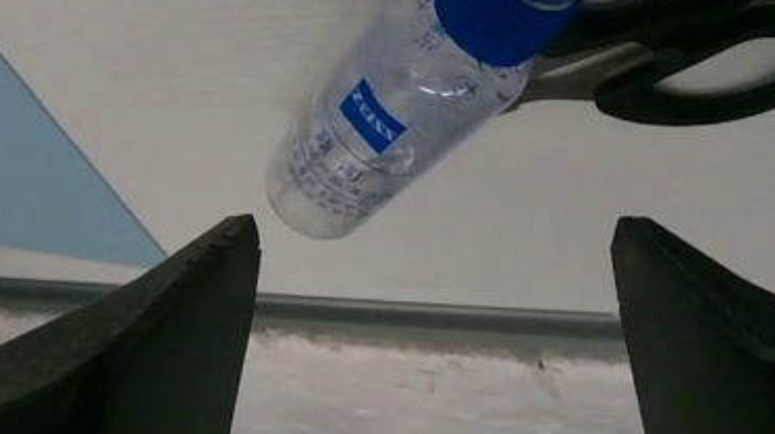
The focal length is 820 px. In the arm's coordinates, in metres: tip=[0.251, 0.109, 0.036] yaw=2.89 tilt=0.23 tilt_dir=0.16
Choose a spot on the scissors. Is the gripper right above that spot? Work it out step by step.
Scissors: pixel (630, 44)
Spot straight below the gripper: (460, 128)
Offset right in the picture ≈ 0.031 m
Offset up in the picture ≈ 0.003 m
Picture right, in the arm's axes = (cos(yaw), sin(yaw)) = (cos(2.89), sin(2.89)) = (-0.969, 0.249)
Picture up, in the arm's axes = (-sin(yaw), cos(yaw)) = (-0.249, -0.969)
Move = offset right × picture right + offset up × picture up = 0.031 × (-0.969, 0.249) + 0.003 × (-0.249, -0.969) = (-0.031, 0.005) m
Target = tip + move = (0.251, 0.109) + (-0.031, 0.005) = (0.220, 0.114) m
Distance to move = √((-0.031)² + 0.005²) = 0.031 m
Lined up (within 0.02 m)? 0.031 ≥ 0.02, so no
